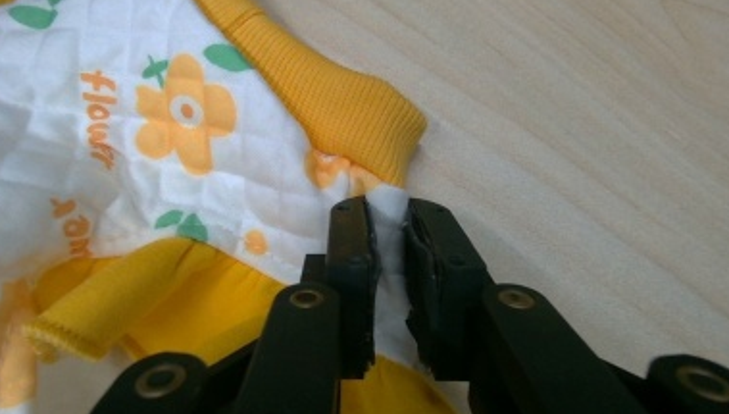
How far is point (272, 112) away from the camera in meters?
0.084

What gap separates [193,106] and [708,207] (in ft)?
0.436

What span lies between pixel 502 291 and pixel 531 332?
0.010 m

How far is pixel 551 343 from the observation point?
0.059 metres

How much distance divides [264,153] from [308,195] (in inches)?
0.49

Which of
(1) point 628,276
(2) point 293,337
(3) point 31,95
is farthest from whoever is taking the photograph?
(1) point 628,276

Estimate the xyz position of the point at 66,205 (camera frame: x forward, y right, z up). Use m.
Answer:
(0.083, -0.061, 0.000)

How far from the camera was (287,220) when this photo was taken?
86 millimetres

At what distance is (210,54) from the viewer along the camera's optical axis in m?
0.084

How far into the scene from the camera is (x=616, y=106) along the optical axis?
4.78 inches

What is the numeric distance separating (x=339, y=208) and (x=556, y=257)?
64 millimetres

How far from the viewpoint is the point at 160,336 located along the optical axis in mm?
89

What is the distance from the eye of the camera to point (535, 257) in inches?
4.48

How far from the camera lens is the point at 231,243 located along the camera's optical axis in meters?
0.089

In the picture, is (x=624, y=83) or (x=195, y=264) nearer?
(x=195, y=264)

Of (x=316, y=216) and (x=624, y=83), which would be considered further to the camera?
(x=624, y=83)

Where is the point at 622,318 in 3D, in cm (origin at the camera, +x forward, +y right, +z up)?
(11.0, 6.6, -2.9)

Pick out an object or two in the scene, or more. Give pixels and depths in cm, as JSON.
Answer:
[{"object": "garment", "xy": [135, 158], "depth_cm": 8.9}]
